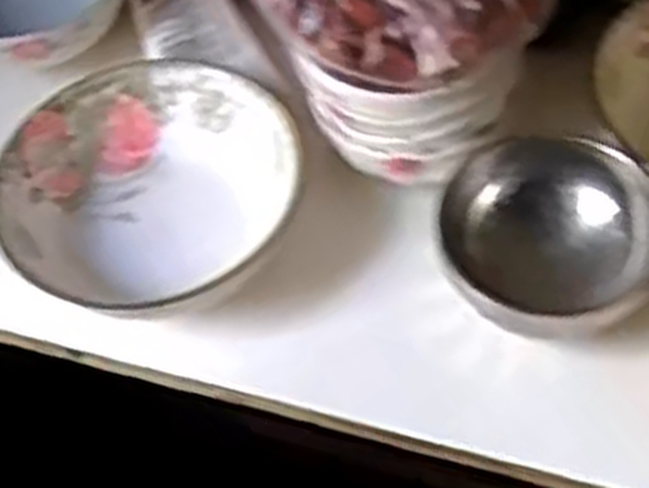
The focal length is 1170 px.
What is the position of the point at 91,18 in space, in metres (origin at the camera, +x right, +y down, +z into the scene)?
(-0.136, -0.131, 0.686)

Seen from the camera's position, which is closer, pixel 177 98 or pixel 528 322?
pixel 528 322

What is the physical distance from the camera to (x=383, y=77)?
559 mm

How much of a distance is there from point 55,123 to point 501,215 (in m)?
0.256

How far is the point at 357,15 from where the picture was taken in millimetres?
562

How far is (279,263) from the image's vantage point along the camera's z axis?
2.160 ft

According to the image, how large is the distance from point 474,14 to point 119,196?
9.46 inches

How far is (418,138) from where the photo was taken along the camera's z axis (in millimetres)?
585

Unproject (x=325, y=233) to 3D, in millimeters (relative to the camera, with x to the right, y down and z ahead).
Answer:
(1, -6, 665)

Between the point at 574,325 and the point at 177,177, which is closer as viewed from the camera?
the point at 574,325

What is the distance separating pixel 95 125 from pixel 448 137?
212 millimetres

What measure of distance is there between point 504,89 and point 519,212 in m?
0.064

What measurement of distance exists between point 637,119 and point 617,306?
0.161 metres

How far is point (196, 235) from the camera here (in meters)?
0.654

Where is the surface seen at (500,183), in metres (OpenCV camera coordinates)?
(0.091, -0.031, 0.602)

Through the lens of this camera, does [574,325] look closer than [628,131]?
Yes

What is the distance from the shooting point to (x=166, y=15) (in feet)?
2.420

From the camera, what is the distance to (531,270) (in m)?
0.601

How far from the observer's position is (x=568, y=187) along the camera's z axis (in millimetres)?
604

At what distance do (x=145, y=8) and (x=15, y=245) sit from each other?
7.79 inches

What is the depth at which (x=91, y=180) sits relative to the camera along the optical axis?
2.227 feet
